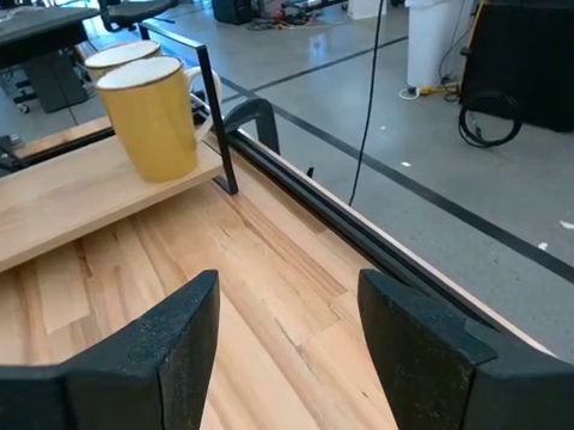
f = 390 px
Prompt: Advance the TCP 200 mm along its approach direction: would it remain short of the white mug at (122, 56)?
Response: yep

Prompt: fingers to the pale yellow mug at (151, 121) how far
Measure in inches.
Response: roughly 13.3 in

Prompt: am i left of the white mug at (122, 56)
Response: nope

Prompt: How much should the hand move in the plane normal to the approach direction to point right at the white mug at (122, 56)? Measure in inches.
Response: left by 6.6 in, up by 2.8 in

